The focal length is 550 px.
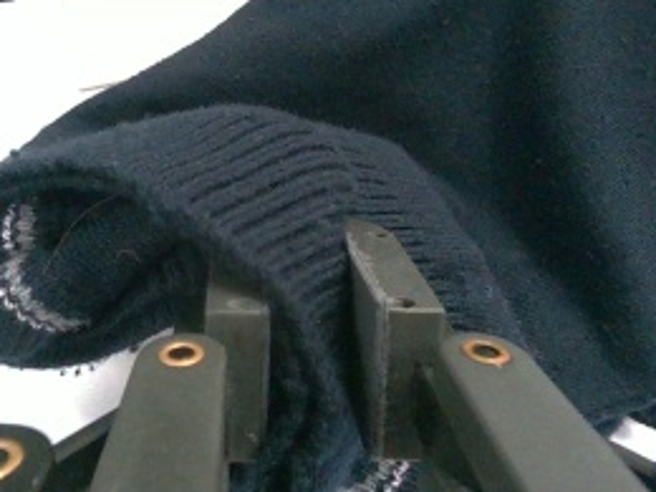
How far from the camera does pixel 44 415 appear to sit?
209mm

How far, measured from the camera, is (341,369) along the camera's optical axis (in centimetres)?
8.9

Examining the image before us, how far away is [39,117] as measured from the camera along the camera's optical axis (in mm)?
345

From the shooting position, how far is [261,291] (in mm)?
86

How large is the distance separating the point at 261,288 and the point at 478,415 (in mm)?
37

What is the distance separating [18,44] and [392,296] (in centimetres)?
45.0

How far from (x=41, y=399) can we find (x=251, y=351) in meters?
0.178

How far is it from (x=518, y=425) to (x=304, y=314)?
3.5 cm

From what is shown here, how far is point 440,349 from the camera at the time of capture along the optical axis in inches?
2.97

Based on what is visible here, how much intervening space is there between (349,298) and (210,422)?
40mm

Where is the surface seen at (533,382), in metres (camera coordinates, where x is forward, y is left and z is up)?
(0.071, -0.025, -0.017)

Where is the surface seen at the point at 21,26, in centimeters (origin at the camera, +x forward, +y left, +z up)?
(42.8, 25.9, 18.7)

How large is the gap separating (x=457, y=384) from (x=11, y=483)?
51 millimetres

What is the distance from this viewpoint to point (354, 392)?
0.289 ft

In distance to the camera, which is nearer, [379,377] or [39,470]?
[39,470]

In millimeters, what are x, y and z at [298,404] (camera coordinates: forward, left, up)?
(86, 5, -25)

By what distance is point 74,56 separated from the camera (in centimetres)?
38.8

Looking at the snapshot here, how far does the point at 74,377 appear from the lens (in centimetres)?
22.3

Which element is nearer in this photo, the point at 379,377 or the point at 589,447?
the point at 589,447

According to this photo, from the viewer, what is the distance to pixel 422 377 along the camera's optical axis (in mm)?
79
